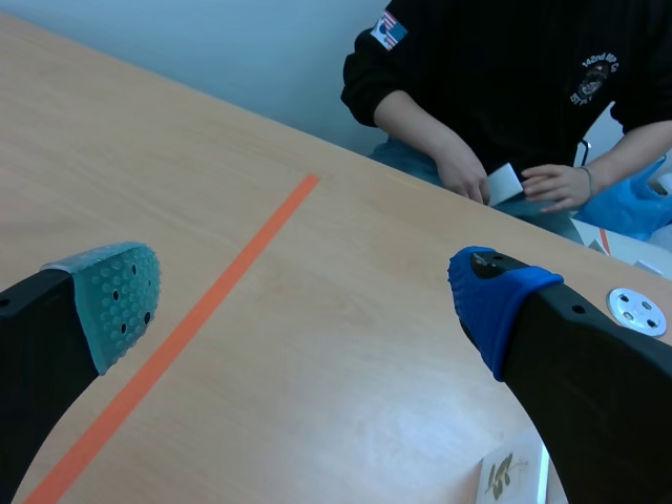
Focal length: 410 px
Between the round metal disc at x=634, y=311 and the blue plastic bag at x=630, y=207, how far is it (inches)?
49.7 inches
